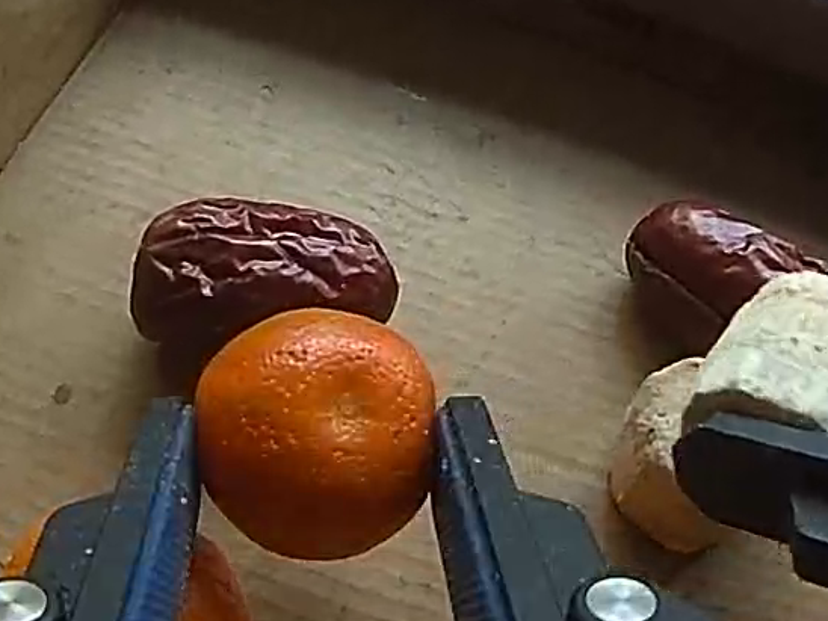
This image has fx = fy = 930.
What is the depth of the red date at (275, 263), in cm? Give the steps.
Physical size ≈ 4.2 cm
Endpoints: (130, 291), (379, 243)
Apparent size = √((379 - 130)² + (291 - 243)²) = 254 px
Depth = focal length × physical size / apparent size = 930 × 4.2 / 254 = 15.4 cm
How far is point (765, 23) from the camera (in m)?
0.201
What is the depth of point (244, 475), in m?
0.111
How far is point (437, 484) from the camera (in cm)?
11.1
